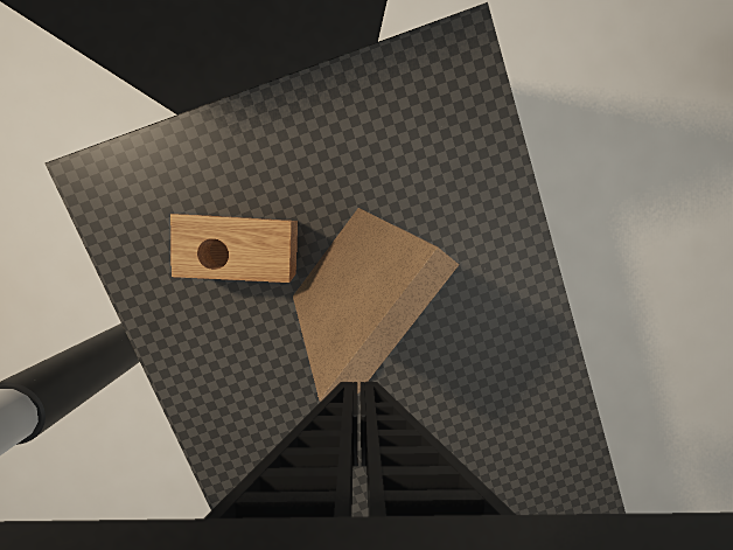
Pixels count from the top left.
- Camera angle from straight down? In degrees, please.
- 9 deg
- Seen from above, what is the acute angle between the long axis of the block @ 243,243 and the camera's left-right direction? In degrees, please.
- 4 deg
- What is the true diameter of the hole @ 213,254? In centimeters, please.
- 4 centimetres
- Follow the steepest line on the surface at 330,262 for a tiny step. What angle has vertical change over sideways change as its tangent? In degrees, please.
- 76 deg
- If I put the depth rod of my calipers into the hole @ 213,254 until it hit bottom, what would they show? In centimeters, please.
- 4 centimetres
